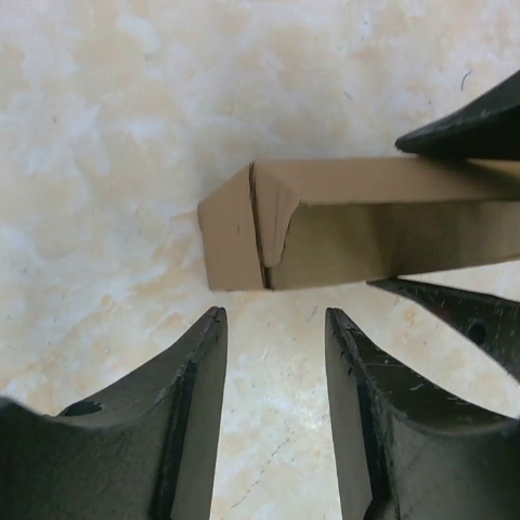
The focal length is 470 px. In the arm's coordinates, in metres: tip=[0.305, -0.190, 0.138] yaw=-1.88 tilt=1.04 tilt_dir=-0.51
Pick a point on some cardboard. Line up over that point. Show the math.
Cardboard: at (336, 221)
Where the gripper would land: (204, 323)
Error right in the image ≈ 0.027 m
Error up in the image ≈ 0.036 m
Image right, in the arm's axes = (cos(yaw), sin(yaw)) = (cos(-1.88), sin(-1.88)) = (-0.304, -0.953)
Image up, in the arm's axes = (-sin(yaw), cos(yaw)) = (0.953, -0.304)
Move = error right × image right + error up × image up = 0.027 × (-0.304, -0.953) + 0.036 × (0.953, -0.304) = (0.026, -0.037) m
New position = tip + move = (0.305, -0.190) + (0.026, -0.037) = (0.331, -0.227) m
Length of the move = √(0.026² + (-0.037)²) = 0.045 m
Already lined up (within 0.02 m)? 0.045 ≥ 0.02, so no
